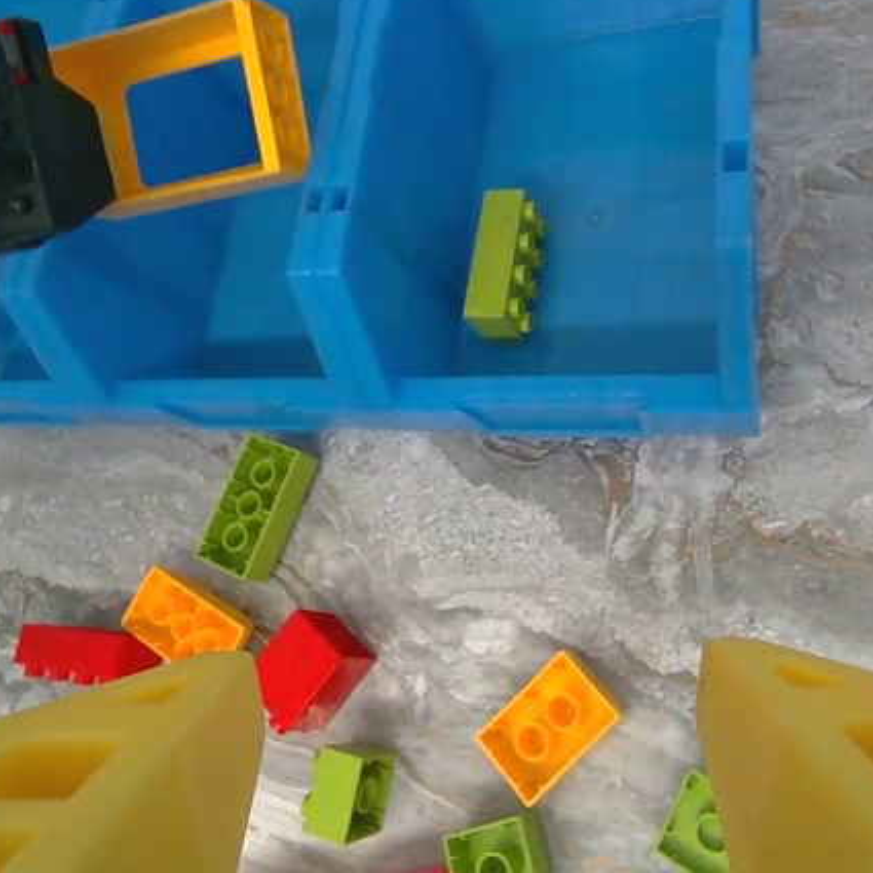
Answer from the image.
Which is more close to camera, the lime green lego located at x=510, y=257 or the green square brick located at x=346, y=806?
the green square brick
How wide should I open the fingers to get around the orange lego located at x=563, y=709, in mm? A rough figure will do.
31 mm
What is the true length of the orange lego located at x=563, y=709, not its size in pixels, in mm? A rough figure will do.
50 mm
